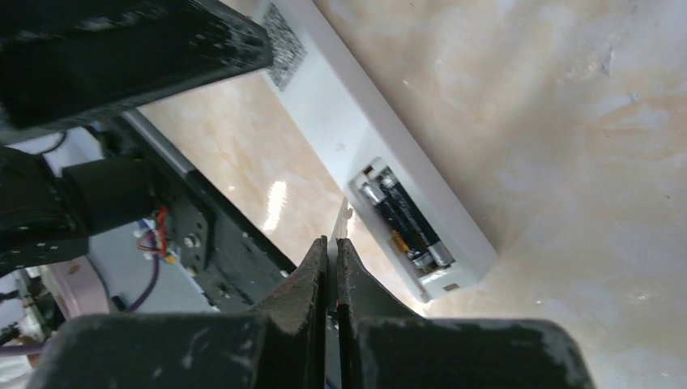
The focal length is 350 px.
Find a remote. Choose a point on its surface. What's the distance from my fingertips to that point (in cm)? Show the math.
Where the fingertips would meet: pixel (334, 245), depth ≈ 14.9 cm
Remote: pixel (340, 104), depth ≈ 14.2 cm
Ahead = object depth - fingertip depth = 14.2 - 14.9 = -0.7 cm
Right of the fingertips ≈ 0.3 cm
Down from the fingertips ≈ -5.8 cm
Total distance = sqrt(ahead^2 + right^2 + down^2) = sqrt((-0.7)^2 + 0.3^2 + (-5.8)^2) = 5.8 cm
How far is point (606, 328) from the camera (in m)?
0.125
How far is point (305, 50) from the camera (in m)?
0.144
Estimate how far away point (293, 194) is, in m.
0.215
